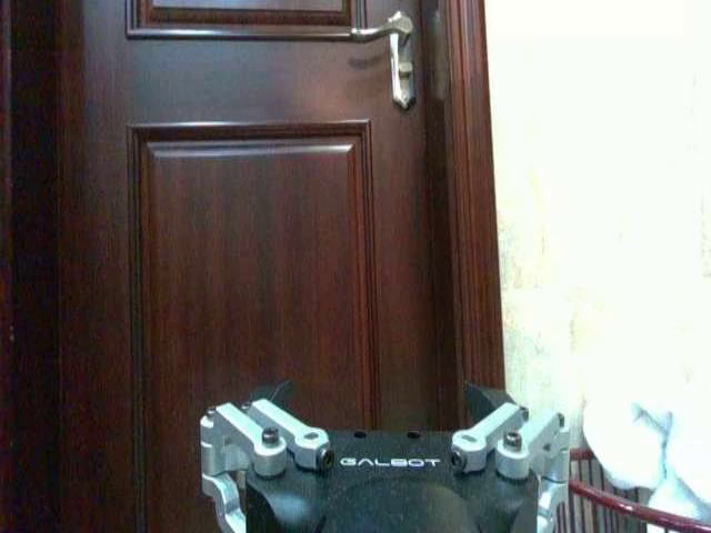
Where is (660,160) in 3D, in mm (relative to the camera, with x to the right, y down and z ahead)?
(572, -157, 692)

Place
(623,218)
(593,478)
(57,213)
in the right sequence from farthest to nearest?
(623,218), (57,213), (593,478)

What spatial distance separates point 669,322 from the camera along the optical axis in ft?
2.207

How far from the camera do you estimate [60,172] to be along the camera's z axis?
0.636m

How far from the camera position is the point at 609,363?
649mm

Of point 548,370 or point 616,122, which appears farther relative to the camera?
point 616,122

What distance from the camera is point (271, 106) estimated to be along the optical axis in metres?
0.697

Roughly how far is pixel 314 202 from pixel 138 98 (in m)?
0.356

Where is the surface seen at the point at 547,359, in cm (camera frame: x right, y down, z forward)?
(32.4, 11.8, 63.1)

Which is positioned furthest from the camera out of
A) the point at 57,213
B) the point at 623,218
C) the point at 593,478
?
the point at 623,218

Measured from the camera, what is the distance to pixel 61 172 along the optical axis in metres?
0.637

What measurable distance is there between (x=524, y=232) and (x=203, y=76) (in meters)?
0.635

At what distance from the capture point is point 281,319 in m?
0.680

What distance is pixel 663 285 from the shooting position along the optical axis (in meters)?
0.677

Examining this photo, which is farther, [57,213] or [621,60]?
[621,60]

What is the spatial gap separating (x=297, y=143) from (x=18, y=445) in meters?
0.569

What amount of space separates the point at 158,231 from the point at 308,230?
273mm

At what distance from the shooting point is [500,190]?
64.0 cm

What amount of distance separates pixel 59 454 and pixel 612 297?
39.20 inches

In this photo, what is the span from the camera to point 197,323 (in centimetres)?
65.9

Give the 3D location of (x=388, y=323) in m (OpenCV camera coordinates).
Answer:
(0.050, 0.079, 0.703)

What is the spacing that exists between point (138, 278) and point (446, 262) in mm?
557

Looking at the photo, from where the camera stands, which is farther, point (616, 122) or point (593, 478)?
point (616, 122)
